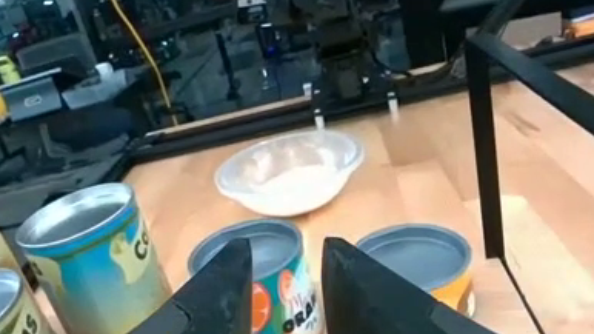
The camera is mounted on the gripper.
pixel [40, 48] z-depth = 2.20 m.
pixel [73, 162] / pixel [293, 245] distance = 3.63 m.
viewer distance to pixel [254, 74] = 3.43 m.
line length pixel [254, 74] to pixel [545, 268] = 3.18 m.
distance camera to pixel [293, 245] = 0.28 m.
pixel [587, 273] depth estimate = 0.36 m.
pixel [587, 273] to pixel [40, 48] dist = 2.40 m.
